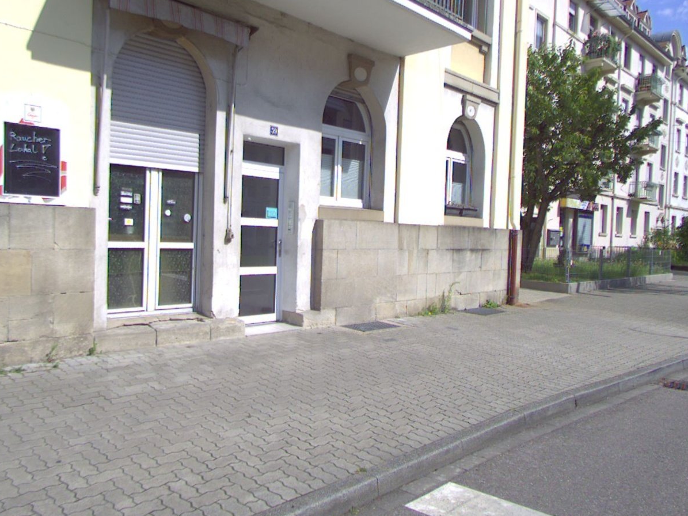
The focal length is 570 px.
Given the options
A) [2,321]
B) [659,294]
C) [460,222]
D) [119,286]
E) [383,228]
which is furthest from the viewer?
[659,294]

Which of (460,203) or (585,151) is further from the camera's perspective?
(585,151)

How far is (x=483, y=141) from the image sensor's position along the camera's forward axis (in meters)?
11.8

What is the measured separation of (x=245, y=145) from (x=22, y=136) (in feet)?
9.80

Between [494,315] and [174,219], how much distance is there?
5.96 meters

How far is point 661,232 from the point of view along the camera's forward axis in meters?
40.4

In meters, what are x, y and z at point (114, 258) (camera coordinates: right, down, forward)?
(-2.56, 0.00, 6.16)

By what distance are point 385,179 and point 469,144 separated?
3.32m

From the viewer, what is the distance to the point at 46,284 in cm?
525

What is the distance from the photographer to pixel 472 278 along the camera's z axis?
1129 cm

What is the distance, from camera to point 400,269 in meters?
9.50

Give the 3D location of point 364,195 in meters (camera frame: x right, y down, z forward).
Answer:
(0.33, -1.00, 9.49)

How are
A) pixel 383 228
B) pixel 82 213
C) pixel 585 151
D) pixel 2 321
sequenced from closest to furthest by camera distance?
pixel 2 321
pixel 82 213
pixel 383 228
pixel 585 151

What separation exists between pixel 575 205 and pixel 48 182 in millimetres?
29528

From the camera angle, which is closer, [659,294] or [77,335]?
[77,335]

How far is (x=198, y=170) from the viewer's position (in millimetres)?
6919

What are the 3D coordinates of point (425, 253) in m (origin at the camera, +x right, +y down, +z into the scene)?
(1.38, -0.07, 10.02)

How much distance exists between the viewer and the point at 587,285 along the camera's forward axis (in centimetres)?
1607

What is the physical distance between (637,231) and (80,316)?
1587 inches

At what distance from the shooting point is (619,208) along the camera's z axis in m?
36.0

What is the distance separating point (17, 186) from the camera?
197 inches

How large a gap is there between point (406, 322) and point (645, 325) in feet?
15.2

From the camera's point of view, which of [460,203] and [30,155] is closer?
[30,155]
